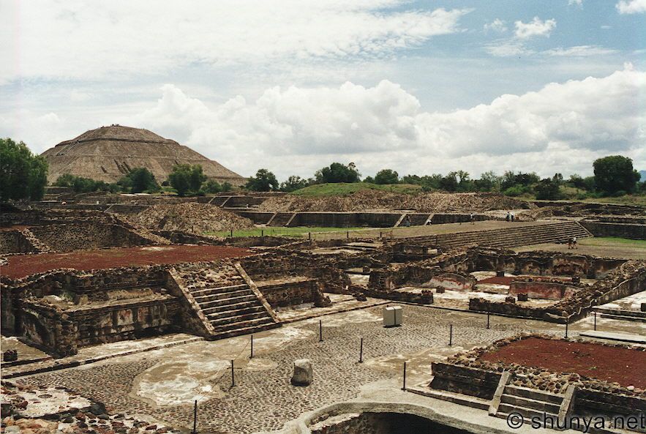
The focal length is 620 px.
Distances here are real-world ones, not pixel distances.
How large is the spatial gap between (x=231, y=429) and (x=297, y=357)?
4679mm

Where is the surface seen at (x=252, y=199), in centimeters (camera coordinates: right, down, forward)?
(-913, -226, 7975)

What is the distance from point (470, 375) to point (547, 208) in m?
47.3

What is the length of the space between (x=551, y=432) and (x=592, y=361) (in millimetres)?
3234

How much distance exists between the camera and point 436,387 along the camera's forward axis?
13086 millimetres

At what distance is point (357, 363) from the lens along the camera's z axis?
15234 mm

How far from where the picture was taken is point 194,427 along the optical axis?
1107cm

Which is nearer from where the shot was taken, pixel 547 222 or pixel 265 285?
pixel 265 285

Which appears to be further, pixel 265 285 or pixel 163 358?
pixel 265 285

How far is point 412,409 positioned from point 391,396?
0.75 meters

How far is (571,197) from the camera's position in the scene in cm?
7025

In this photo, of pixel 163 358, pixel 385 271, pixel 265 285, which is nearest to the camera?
pixel 163 358

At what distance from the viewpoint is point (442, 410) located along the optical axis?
11906 mm

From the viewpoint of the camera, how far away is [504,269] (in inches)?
1256

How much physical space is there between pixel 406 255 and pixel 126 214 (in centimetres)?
4650

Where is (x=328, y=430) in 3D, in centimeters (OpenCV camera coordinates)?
(11, 394, 1142)

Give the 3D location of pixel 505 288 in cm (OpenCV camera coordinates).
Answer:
(761, 298, 2578)

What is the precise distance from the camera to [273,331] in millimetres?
18500

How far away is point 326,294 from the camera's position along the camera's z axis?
24.1 meters

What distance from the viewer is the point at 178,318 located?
18.6m

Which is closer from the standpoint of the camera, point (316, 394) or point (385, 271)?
point (316, 394)

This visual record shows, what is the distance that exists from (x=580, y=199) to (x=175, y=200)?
1850 inches

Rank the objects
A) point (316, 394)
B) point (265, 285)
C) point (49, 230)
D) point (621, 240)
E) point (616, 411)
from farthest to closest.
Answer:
1. point (621, 240)
2. point (49, 230)
3. point (265, 285)
4. point (316, 394)
5. point (616, 411)
